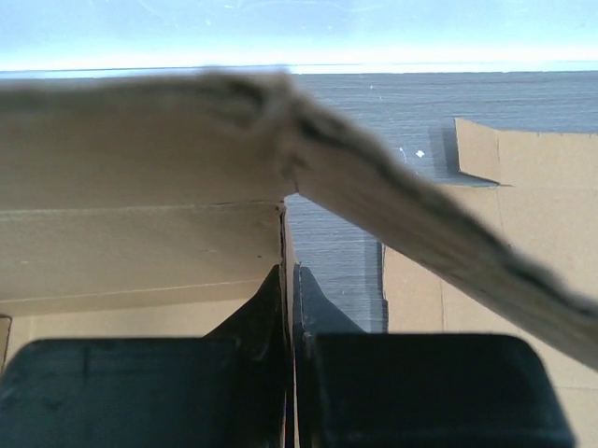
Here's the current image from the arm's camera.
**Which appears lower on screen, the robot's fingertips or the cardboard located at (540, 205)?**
In the image, the robot's fingertips appear lower than the cardboard located at (540, 205).

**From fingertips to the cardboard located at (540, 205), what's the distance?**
The straight-line distance between the gripper tips and the cardboard located at (540, 205) is 31.1 centimeters.

